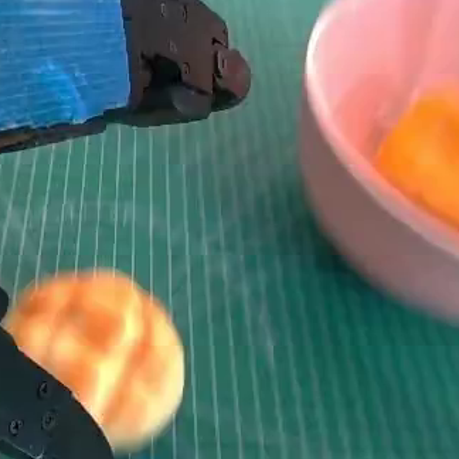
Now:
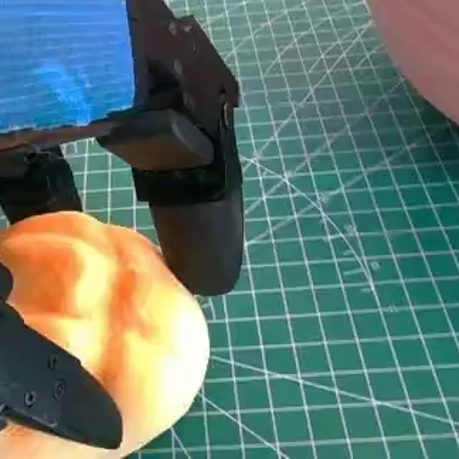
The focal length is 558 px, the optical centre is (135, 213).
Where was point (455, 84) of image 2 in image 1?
[340, 239]
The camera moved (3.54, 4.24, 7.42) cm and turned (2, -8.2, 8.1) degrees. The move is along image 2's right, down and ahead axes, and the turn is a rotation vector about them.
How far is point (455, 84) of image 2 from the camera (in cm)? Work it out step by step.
In image 1: (340, 239)
Lens distortion: small
Without the rotation = (340, 239) rotated by (-2, 8.2, -8.1) degrees = (440, 224)
Parallax in y = 224 − 84 = 140 px
Pixels from centre = 224 − 213 = 11 px
Depth = (focal length × move down − pixels from centre × move ahead) ÷ parallax = (558 × 4.24 − 11 × 7.42) ÷ 140 = (2365.92 − 81.62) ÷ 140 = 2284.3 ÷ 140 = 16.3 cm
